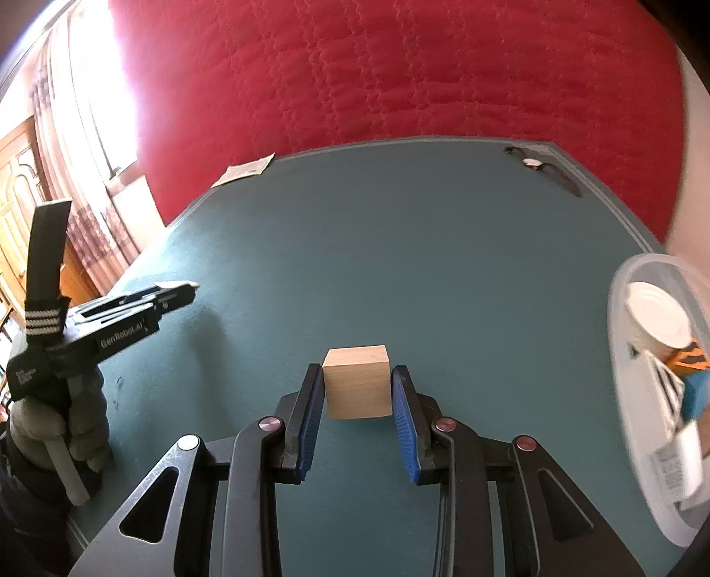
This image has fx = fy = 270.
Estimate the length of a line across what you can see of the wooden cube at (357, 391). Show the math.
Actual span ≈ 3.3 cm
Opposite edges: (354, 347), (359, 418)
Span in the image = √((359 - 354)² + (418 - 347)²) = 71 px
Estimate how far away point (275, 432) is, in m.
0.07
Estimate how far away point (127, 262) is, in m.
1.51
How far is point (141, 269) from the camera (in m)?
0.34
